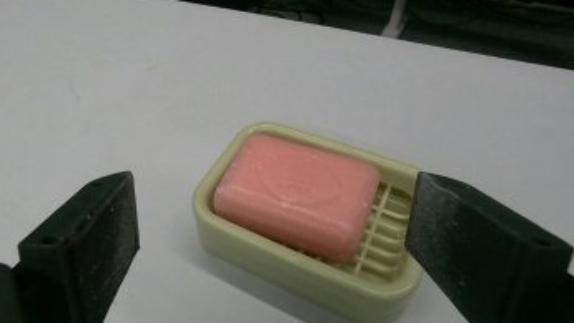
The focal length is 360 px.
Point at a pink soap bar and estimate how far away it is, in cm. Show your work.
Position in the image: (295, 190)
Endpoints: (228, 171), (366, 218)
Span in the image = sqrt((366 - 228)^2 + (218 - 171)^2) = 146 px
Actual span: about 7.4 cm
Depth = focal length * actual span / span in the image = 360 * 7.4 / 146 = 18.2 cm
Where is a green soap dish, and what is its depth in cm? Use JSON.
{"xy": [363, 288], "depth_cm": 16.4}
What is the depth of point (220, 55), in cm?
34.1
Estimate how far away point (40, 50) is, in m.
0.372
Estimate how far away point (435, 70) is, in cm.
30.5
